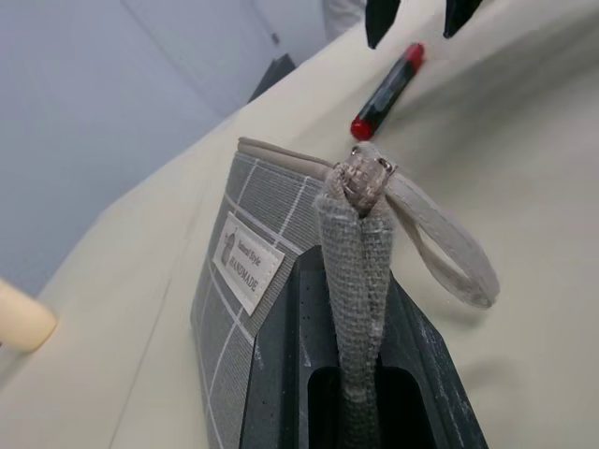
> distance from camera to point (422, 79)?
~30.8 centimetres.
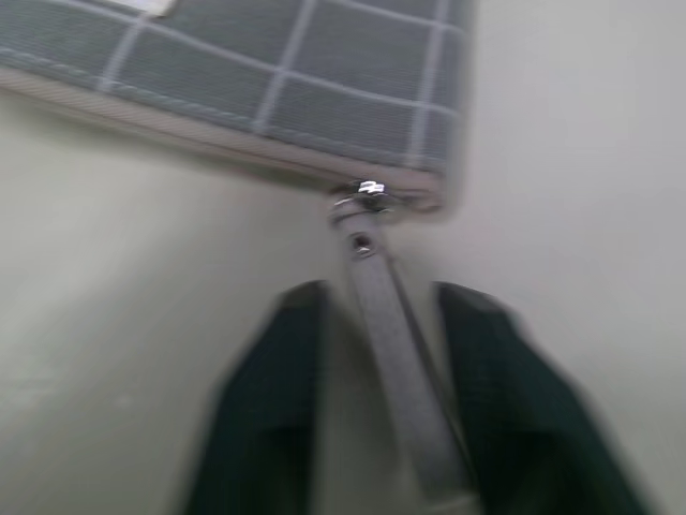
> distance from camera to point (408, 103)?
~12.2 centimetres.
